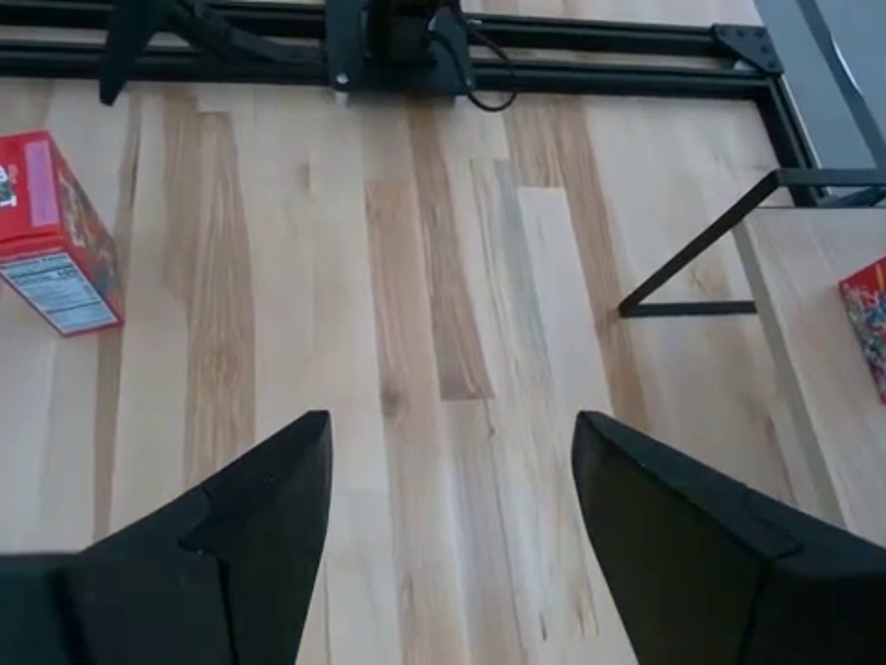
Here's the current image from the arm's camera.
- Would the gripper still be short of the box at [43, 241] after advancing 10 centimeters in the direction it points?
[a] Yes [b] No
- a
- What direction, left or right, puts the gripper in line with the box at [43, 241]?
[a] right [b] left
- b
